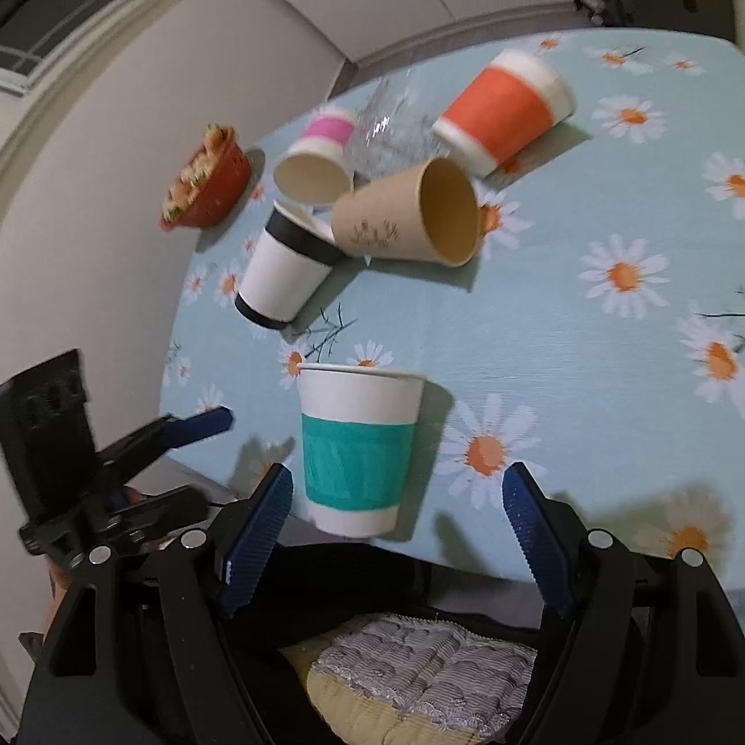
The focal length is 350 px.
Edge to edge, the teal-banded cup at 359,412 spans 5.9 cm.
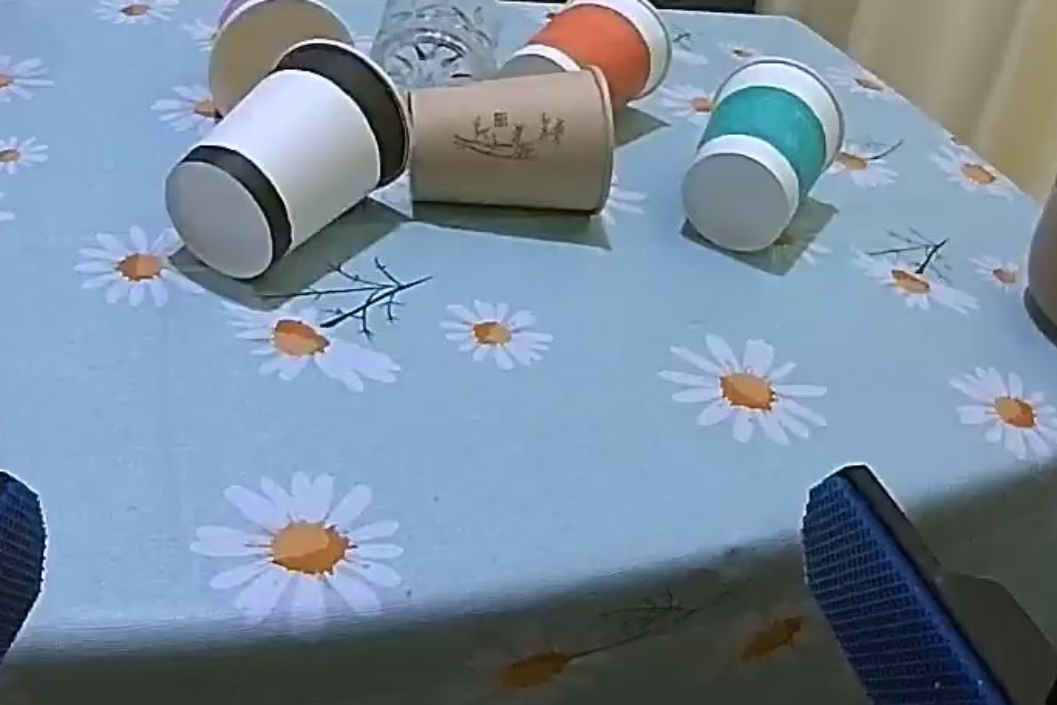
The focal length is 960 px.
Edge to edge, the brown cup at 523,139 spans 5.8 cm.
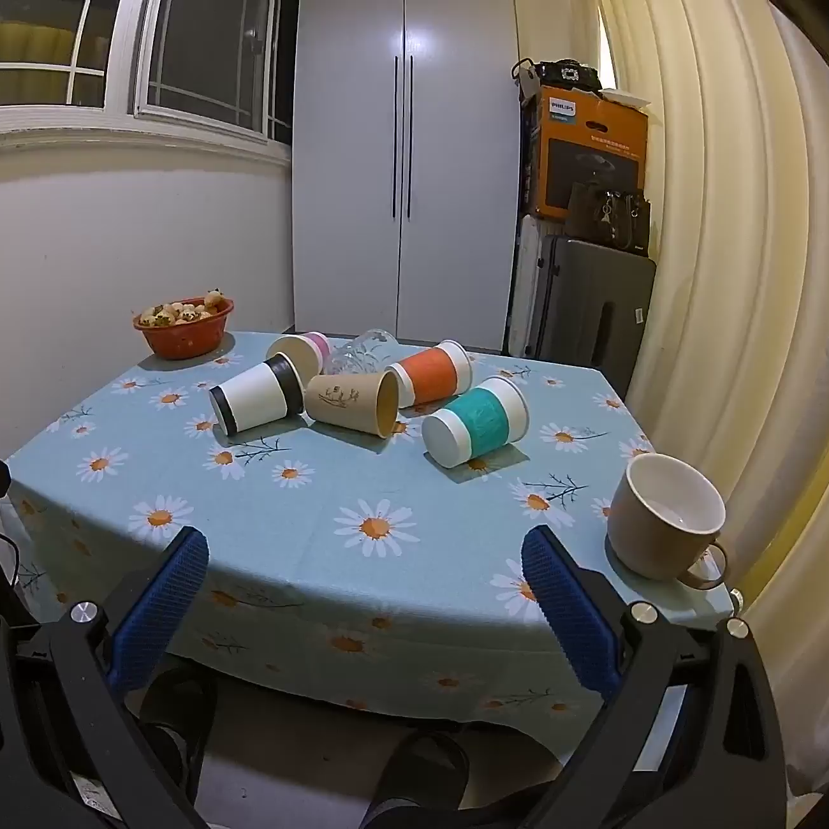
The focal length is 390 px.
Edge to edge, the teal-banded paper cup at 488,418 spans 6.0 cm.
